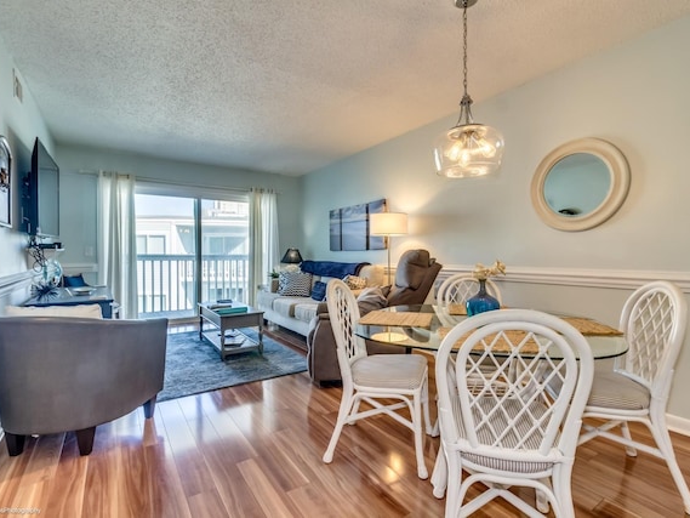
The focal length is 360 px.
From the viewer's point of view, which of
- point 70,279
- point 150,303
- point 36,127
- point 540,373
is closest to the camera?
point 540,373

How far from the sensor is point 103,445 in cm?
201

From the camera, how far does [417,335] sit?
1656 mm

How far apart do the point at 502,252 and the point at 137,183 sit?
474cm

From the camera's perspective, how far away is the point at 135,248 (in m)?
4.83

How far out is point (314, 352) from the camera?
2789 mm

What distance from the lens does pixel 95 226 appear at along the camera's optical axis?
4658 millimetres

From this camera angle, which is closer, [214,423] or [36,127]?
[214,423]

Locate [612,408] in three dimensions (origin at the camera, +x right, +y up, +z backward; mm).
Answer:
(1146, -638, -1504)

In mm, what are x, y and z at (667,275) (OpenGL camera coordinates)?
(1960, -105, -2133)

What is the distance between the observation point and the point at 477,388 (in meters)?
2.01

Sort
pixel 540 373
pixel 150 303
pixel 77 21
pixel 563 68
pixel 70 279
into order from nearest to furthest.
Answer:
pixel 540 373 < pixel 77 21 < pixel 563 68 < pixel 70 279 < pixel 150 303

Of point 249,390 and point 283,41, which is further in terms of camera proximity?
point 249,390

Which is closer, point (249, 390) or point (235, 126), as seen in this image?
point (249, 390)

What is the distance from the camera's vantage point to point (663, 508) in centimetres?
147

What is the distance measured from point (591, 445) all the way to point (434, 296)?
1.90m

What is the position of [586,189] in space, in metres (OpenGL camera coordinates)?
(1.72, 0.49, -2.51)

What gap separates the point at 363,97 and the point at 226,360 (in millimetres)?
2748

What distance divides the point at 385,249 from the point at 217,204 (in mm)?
2928

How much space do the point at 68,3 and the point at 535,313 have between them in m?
2.72

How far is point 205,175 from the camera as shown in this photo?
214 inches

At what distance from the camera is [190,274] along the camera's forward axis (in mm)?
5613

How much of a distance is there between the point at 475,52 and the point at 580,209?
1.32 meters
